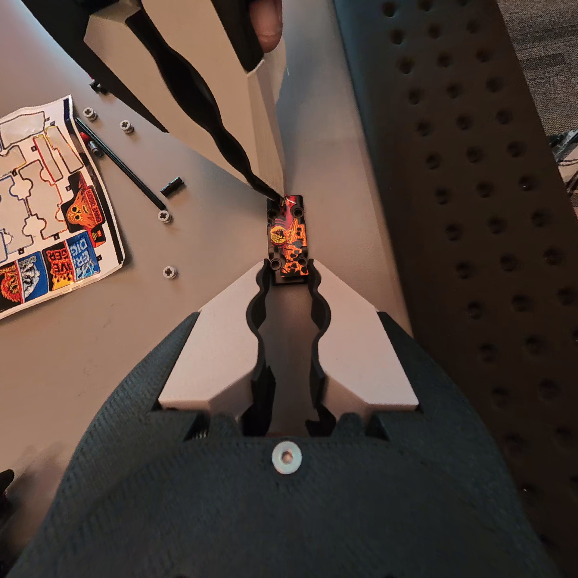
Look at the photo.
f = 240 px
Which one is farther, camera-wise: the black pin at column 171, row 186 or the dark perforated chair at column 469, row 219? the black pin
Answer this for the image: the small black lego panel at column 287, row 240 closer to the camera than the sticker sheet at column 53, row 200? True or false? true
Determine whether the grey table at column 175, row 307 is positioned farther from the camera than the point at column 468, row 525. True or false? true
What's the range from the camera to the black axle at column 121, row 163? 0.167 meters
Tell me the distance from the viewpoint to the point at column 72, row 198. 0.167 meters
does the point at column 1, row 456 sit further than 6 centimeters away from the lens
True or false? true
